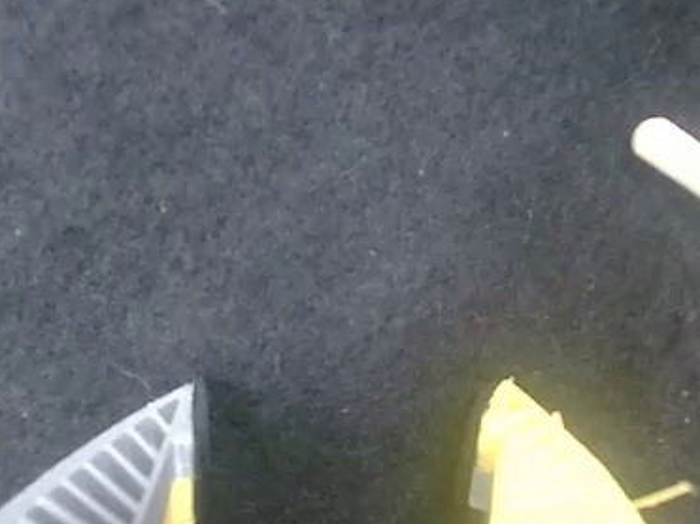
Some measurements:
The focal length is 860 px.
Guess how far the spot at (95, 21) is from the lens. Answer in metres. I'd say 0.115 m.
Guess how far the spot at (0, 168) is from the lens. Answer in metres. I'd say 0.116 m.
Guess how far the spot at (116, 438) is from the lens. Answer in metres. I'd say 0.103 m.
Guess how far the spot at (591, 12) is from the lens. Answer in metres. I'd say 0.124 m.
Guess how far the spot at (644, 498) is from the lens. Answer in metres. I'd say 0.136 m.
